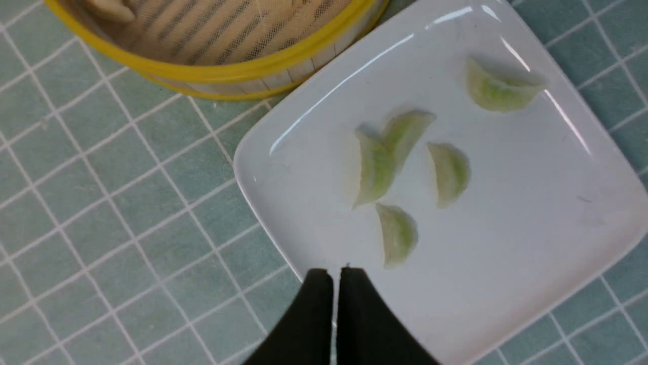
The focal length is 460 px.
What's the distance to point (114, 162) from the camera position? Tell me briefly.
About 353 millimeters.

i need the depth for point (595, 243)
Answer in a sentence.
The camera is 331 millimeters from point (595, 243).

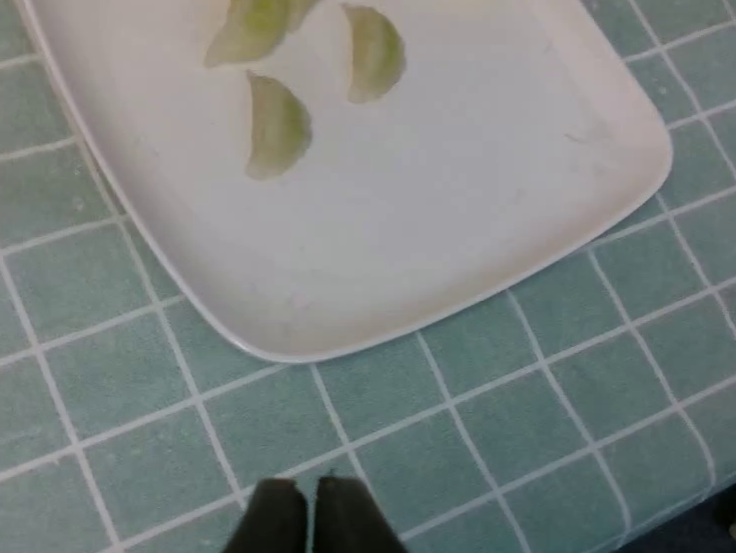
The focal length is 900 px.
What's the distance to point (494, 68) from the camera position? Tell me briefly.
About 425 millimeters.

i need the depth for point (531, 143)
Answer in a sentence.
The camera is 416 millimeters from point (531, 143).

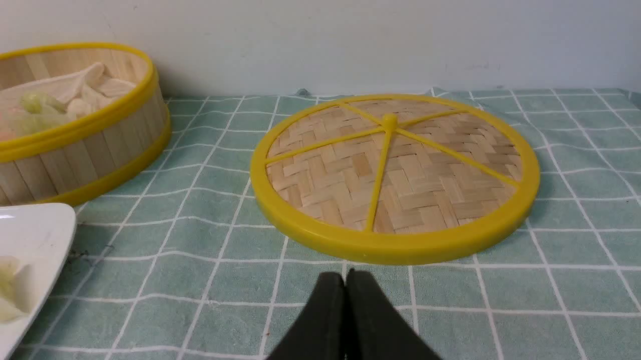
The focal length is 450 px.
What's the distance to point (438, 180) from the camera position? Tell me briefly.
About 359 millimeters.

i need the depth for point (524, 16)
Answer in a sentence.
The camera is 505 millimeters from point (524, 16).

